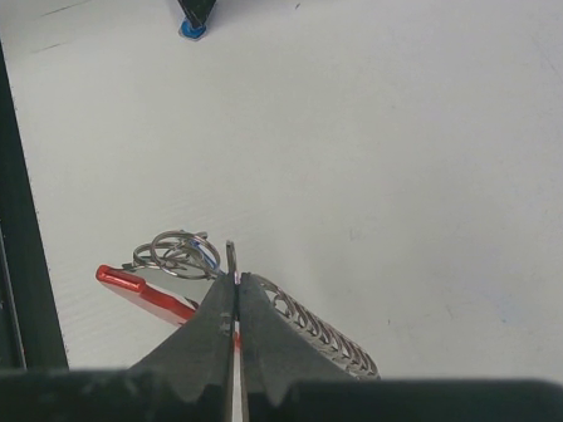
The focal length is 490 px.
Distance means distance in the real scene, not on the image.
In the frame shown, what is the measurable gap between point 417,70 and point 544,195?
14.3 cm

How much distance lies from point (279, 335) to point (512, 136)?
371mm

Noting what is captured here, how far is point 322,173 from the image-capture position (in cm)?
39.2

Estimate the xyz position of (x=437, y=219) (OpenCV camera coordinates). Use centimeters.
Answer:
(11.7, 0.7, 37.9)

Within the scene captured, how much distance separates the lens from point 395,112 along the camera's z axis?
0.415 m

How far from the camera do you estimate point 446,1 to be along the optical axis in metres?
0.461

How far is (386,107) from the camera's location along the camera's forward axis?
1.367 ft

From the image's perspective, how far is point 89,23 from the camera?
0.449 metres

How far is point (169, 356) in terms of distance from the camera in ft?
0.277

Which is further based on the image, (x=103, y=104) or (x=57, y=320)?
(x=103, y=104)

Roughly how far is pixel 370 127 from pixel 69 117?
25.3 cm

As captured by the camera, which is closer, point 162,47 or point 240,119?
point 240,119

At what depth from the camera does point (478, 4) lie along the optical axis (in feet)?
1.507

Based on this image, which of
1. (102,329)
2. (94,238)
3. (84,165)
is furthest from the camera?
(84,165)

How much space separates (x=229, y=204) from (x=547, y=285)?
0.780 feet

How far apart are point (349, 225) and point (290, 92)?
12.8 centimetres

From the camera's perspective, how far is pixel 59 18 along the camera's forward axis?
0.451 m

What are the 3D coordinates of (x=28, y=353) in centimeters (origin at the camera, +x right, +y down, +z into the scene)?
(-18.2, 10.3, 33.5)

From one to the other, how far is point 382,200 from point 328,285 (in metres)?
0.080

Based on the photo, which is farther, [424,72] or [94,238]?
[424,72]

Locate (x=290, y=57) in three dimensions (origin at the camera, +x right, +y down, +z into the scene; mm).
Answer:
(7, -134, 435)

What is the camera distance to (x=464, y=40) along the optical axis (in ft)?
1.457

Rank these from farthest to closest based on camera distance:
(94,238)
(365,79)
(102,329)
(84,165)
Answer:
1. (365,79)
2. (84,165)
3. (94,238)
4. (102,329)
